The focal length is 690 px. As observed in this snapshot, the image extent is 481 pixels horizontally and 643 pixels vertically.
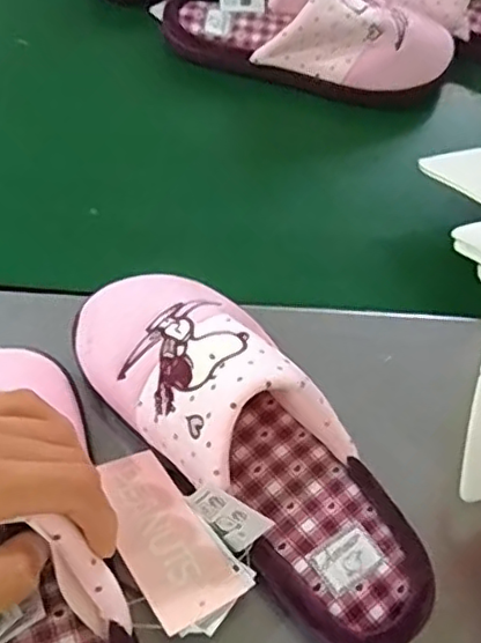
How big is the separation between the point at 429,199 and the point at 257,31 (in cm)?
21.6

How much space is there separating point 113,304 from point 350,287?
199mm

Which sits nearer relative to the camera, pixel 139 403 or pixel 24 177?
pixel 139 403

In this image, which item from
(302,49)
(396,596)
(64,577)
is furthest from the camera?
(302,49)

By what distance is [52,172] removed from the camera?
535 mm

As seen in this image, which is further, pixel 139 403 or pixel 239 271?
pixel 239 271

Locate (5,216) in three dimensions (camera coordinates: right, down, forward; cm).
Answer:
(-17.2, -7.6, 51.6)

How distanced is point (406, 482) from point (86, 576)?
0.648 ft

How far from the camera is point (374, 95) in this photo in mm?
614

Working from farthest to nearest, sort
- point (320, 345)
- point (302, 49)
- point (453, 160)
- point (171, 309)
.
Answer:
point (302, 49), point (453, 160), point (320, 345), point (171, 309)

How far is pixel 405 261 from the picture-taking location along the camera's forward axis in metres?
0.538

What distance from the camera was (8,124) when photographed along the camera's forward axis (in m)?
0.550

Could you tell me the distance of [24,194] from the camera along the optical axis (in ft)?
1.720

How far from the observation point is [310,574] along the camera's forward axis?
345 millimetres

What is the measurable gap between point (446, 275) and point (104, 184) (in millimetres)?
272

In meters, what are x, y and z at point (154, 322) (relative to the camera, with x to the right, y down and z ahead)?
(-0.048, 0.001, 0.389)

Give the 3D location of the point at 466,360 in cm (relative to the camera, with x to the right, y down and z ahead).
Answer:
(14.9, 2.6, 45.0)

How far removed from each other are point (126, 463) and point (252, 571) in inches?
3.49

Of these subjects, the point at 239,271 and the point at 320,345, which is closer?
the point at 320,345

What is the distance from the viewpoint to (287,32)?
1.880 ft

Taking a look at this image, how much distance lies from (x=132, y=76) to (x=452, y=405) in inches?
15.17

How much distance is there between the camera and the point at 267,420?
392 mm

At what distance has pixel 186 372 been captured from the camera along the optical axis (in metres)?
0.356
